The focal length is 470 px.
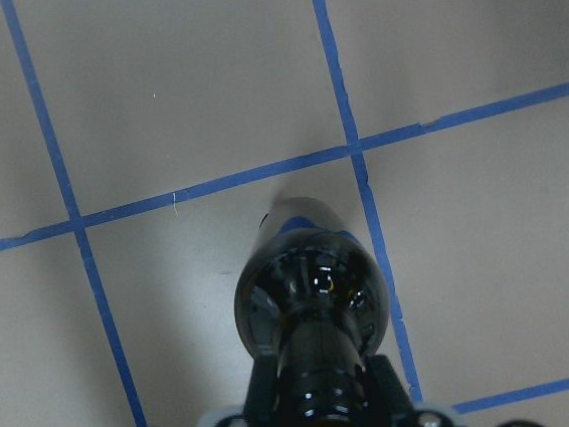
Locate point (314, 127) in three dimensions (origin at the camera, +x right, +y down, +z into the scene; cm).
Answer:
(2.4, -7.0, 37.7)

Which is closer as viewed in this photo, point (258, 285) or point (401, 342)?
point (258, 285)

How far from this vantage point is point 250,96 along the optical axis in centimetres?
37.7

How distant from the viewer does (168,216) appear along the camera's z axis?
392mm

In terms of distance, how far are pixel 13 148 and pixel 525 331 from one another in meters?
0.454

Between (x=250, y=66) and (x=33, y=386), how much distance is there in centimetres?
33.9

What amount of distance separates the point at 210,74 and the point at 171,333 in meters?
0.220

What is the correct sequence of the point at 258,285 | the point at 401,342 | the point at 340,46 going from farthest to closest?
the point at 401,342
the point at 340,46
the point at 258,285

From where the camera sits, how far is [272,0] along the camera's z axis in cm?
36.7

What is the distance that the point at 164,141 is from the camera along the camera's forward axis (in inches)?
15.14

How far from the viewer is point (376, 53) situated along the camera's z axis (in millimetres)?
368

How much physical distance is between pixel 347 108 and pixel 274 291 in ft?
0.716

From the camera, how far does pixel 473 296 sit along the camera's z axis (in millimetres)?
386

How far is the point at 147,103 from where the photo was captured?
382mm

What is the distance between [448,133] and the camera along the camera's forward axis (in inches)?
14.64

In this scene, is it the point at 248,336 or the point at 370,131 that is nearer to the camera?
the point at 248,336

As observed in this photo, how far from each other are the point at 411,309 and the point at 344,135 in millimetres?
156

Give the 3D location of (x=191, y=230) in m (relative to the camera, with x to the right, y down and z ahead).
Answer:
(-0.078, 0.014, 0.392)

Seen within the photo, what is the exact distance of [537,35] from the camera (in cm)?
35.9

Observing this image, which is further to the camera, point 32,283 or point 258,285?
point 32,283

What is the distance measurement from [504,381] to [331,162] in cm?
23.6

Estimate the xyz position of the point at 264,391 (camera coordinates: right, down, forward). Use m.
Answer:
(-0.005, 0.050, 0.131)

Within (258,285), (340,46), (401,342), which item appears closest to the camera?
(258,285)
